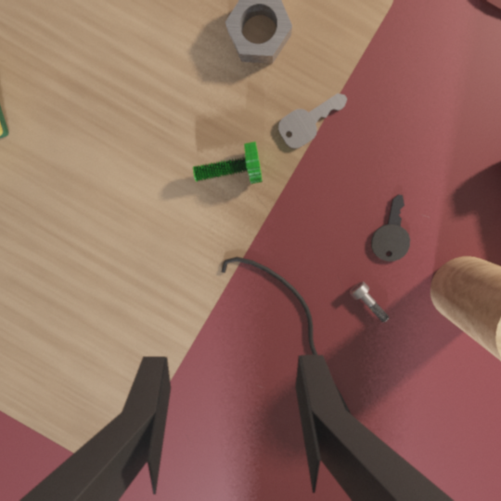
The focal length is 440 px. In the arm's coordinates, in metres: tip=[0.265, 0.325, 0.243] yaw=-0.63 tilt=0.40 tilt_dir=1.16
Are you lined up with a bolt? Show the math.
Bolt: at (233, 166)
Spot straight below the gripper: (255, 260)
Offset right in the image ≈ -0.013 m
Offset up in the image ≈ 0.059 m
Image right, in the arm's axes = (cos(yaw), sin(yaw)) = (cos(-0.63), sin(-0.63)) = (0.808, -0.589)
Image up, in the arm's axes = (-sin(yaw), cos(yaw)) = (0.589, 0.808)
Move = offset right × image right + offset up × image up = -0.013 × (0.808, -0.589) + 0.059 × (0.589, 0.808) = (0.024, 0.055) m
Target = tip + move = (0.265, 0.325) + (0.024, 0.055) = (0.289, 0.380) m
Distance to move = √(0.024² + 0.055²) = 0.060 m
Lined up (within 0.02 m)? 0.060 ≥ 0.02, so no
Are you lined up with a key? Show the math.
Key: at (391, 235)
Spot straight below the gripper: (255, 260)
Offset right in the image ≈ 0.083 m
Offset up in the image ≈ 0.017 m
Image right, in the arm's axes = (cos(yaw), sin(yaw)) = (cos(-0.63), sin(-0.63)) = (0.808, -0.589)
Image up, in the arm's axes = (-sin(yaw), cos(yaw)) = (0.589, 0.808)
Move = offset right × image right + offset up × image up = 0.083 × (0.808, -0.589) + 0.017 × (0.589, 0.808) = (0.077, -0.035) m
Target = tip + move = (0.265, 0.325) + (0.077, -0.035) = (0.342, 0.290) m
Distance to move = √(0.077² + (-0.035)²) = 0.085 m
Lined up (within 0.02 m)? 0.085 ≥ 0.02, so no
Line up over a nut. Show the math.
Nut: at (250, 11)
Spot straight below the gripper: (255, 260)
Offset right in the image ≈ -0.003 m
Offset up in the image ≈ 0.145 m
Image right, in the arm's axes = (cos(yaw), sin(yaw)) = (cos(-0.63), sin(-0.63)) = (0.808, -0.589)
Image up, in the arm's axes = (-sin(yaw), cos(yaw)) = (0.589, 0.808)
Move = offset right × image right + offset up × image up = -0.003 × (0.808, -0.589) + 0.145 × (0.589, 0.808) = (0.083, 0.119) m
Target = tip + move = (0.265, 0.325) + (0.083, 0.119) = (0.348, 0.444) m
Distance to move = √(0.083² + 0.119²) = 0.145 m
Lined up already (within 0.02 m)? 0.145 ≥ 0.02, so no
